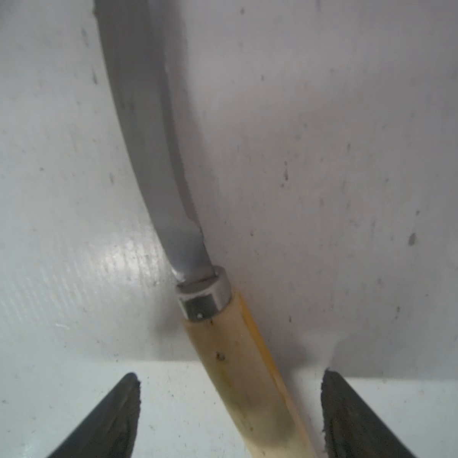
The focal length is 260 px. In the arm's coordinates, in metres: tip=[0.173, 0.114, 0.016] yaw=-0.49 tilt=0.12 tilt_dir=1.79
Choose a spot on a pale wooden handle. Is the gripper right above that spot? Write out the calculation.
Pale wooden handle: at (232, 348)
Going straight down, the gripper lands at: (216, 383)
Gap right in the image ≈ 0.005 m
Gap up in the image ≈ 0.025 m
Image right, in the arm's axes = (cos(yaw), sin(yaw)) = (cos(-0.49), sin(-0.49)) = (0.882, -0.471)
Image up, in the arm's axes = (-sin(yaw), cos(yaw)) = (0.471, 0.882)
Move = gap right × image right + gap up × image up = 0.005 × (0.882, -0.471) + 0.025 × (0.471, 0.882) = (0.016, 0.020) m
Target = tip + move = (0.173, 0.114) + (0.016, 0.020) = (0.189, 0.134) m
Distance to move = √(0.016² + 0.020²) = 0.026 m
Lined up (within 0.02 m)? 0.026 ≥ 0.02, so no
